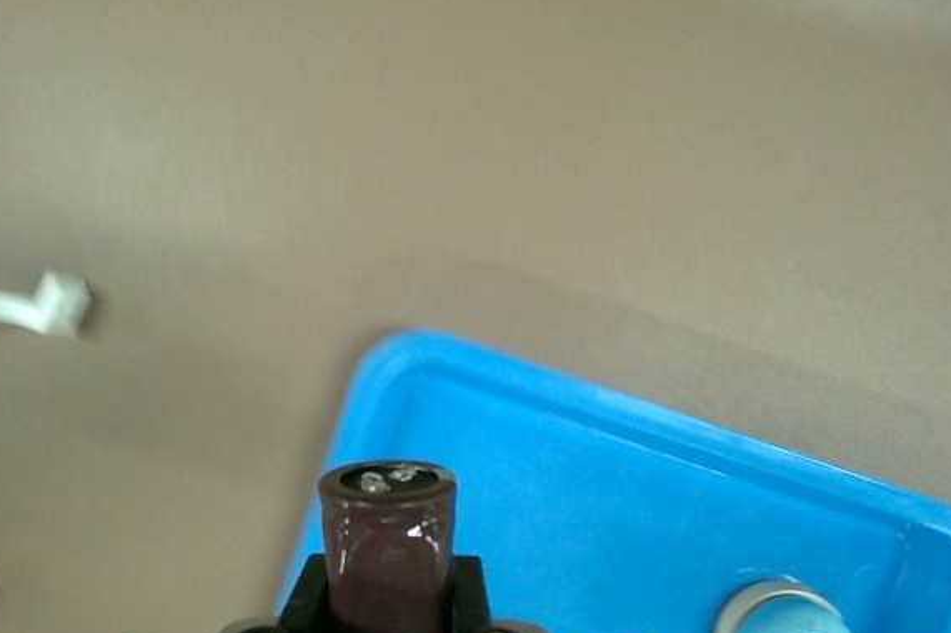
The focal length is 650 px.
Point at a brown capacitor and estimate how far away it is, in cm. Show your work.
Location: (388, 508)
Edges: (333, 612), (448, 612)
Size in the image = 448 - 333 = 115 px
Real size ~ 2.3 cm
Depth = focal length * real size / size in the image = 650 * 2.3 / 115 = 13.0 cm
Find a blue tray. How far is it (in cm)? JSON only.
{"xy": [618, 513], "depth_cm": 34.4}
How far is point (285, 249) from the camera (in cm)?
34.0
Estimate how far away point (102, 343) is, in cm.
34.7
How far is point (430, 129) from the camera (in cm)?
33.2
